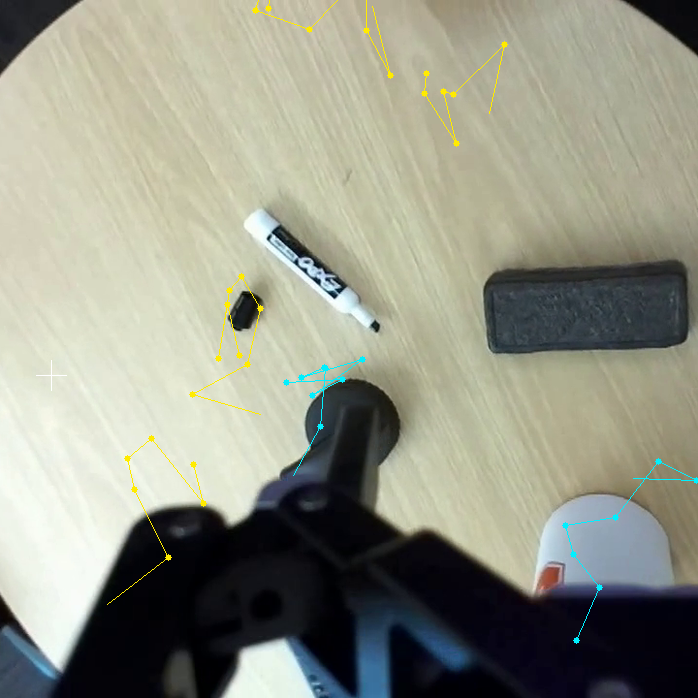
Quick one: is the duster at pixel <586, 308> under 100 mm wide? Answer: Yep
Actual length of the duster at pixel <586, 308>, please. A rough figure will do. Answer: 123 mm
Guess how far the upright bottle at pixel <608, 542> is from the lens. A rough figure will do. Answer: 450 mm
